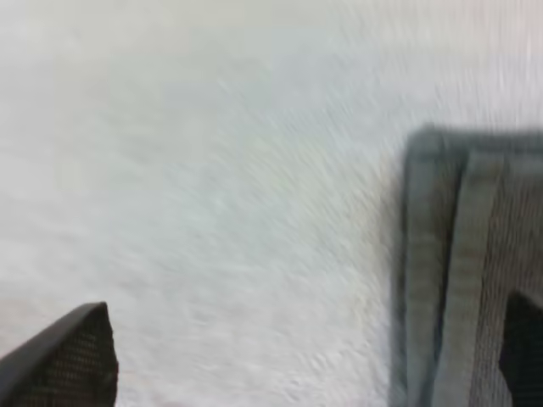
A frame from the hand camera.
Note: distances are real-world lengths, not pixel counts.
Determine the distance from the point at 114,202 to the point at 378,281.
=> 17.0 cm
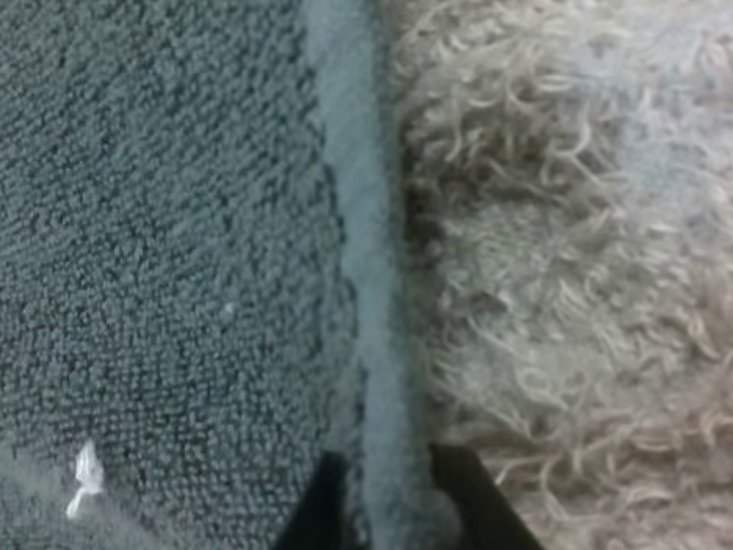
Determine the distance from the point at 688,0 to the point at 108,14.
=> 7.8 cm
